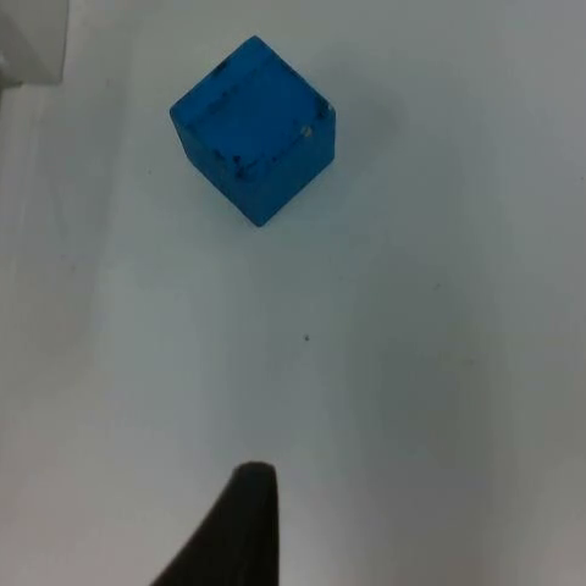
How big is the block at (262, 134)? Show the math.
True size: about 6.5 cm
Endpoints: (207, 75), (307, 183)
Apparent size = sqrt((307 - 207)^2 + (183 - 75)^2) = 147 px
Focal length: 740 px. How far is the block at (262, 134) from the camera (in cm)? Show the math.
Depth = focal length * true size / apparent size = 740 * 6.5 / 147 = 32.7 cm
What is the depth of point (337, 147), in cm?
35.5
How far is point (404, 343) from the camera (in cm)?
33.1
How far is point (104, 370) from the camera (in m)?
0.332
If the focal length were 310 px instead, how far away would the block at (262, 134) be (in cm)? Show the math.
Depth = focal length * true size / apparent size = 310 * 6.5 / 147 = 13.7 cm
